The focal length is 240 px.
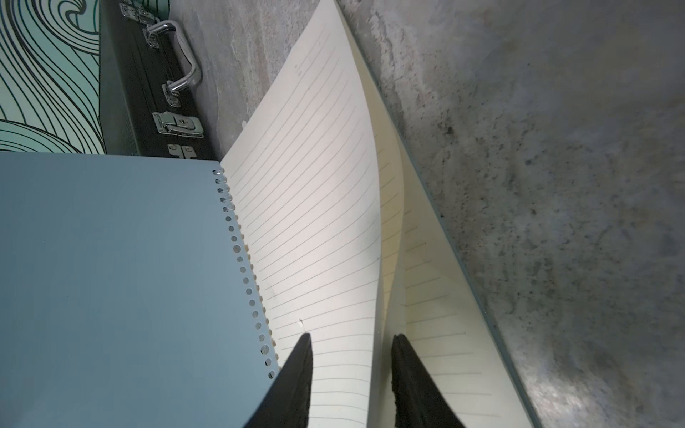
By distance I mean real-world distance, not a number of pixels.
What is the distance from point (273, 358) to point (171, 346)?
8.0 cm

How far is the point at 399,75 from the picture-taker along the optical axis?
0.411ft

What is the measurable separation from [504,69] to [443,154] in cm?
3.7

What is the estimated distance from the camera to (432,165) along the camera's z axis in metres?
0.12

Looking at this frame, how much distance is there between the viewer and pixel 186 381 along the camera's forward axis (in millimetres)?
165

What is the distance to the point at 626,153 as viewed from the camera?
7.8 cm

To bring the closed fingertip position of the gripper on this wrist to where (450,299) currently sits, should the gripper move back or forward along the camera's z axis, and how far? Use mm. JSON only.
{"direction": "forward", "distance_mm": 20}

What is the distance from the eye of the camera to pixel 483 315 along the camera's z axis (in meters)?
0.11

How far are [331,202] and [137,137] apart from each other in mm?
212

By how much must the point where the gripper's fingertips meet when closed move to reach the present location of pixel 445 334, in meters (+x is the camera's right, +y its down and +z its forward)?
(0.047, 0.005, 0.022)

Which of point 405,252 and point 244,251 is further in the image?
point 244,251

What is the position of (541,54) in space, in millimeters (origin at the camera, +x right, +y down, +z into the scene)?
(72, -55, 89)

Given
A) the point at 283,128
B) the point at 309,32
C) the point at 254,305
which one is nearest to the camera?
the point at 309,32

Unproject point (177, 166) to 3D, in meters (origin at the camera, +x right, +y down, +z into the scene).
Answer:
(-0.160, -0.039, 0.226)

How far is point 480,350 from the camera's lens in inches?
4.26

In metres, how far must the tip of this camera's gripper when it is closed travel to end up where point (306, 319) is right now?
0.10

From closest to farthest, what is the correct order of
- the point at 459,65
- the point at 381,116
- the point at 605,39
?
1. the point at 605,39
2. the point at 459,65
3. the point at 381,116

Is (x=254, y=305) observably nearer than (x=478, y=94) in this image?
No

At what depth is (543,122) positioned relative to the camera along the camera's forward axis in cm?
9.0

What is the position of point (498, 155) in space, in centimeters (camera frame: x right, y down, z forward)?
(6.2, -2.2, 10.0)

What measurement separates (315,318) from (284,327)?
4.3 centimetres

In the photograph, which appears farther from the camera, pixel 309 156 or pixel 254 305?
pixel 254 305

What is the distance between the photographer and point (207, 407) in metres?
0.17

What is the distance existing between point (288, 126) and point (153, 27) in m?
0.28

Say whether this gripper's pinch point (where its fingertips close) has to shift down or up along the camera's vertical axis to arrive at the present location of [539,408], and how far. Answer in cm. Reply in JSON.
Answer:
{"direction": "down", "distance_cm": 2.3}

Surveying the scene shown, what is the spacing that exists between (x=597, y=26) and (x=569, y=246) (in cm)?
7.0

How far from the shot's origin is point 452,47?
0.11m
